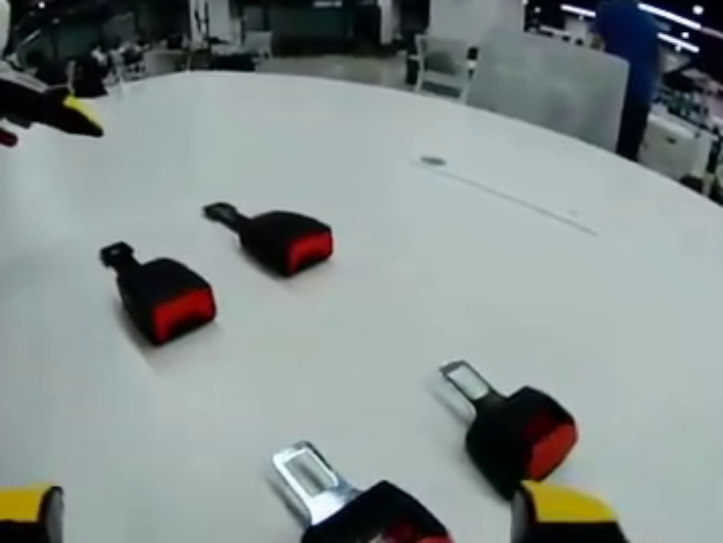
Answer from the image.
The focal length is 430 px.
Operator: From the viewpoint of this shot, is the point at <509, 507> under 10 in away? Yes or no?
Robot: yes
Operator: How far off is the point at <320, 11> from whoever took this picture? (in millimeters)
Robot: 5488
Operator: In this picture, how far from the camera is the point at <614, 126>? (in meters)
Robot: 0.903
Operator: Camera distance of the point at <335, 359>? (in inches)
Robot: 9.9
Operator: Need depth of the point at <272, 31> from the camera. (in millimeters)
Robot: 5510
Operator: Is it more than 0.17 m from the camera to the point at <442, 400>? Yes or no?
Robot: yes
